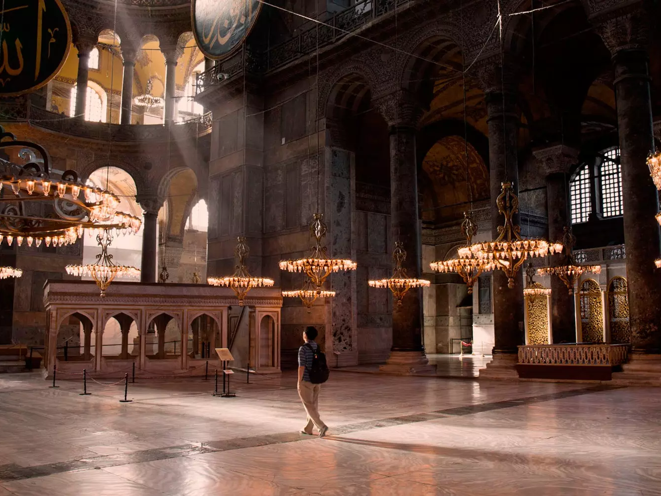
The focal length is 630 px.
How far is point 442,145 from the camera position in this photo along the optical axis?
72.2 ft

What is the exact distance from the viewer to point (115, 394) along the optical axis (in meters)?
10.5

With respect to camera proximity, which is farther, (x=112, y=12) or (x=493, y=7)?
(x=112, y=12)

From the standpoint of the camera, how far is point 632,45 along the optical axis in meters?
10.9

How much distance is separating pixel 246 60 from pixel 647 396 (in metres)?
13.9

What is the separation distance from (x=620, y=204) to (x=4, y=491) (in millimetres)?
20409

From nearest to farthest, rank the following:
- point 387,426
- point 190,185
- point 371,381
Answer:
1. point 387,426
2. point 371,381
3. point 190,185

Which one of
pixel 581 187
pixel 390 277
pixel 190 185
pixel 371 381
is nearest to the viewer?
pixel 371 381

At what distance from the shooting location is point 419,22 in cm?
1445

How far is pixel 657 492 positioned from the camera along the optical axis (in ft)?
12.6

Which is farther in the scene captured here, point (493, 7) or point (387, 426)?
point (493, 7)

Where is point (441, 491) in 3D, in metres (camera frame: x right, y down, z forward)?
(0.69, 1.52, 3.95)

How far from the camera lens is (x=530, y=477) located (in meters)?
4.26

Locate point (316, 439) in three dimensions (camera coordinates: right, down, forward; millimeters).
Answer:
(-130, 1802, 5967)

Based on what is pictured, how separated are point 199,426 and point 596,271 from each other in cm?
1150

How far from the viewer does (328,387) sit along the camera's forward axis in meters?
11.2

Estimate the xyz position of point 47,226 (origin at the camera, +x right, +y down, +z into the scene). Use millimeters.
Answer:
(-4463, -333, 10140)

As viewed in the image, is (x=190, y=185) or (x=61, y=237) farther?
(x=190, y=185)

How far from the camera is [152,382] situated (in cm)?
1283

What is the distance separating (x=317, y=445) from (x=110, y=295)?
9399 mm

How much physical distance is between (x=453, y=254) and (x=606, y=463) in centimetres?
1856

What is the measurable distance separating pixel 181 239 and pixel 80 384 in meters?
14.6

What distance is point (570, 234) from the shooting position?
14426mm
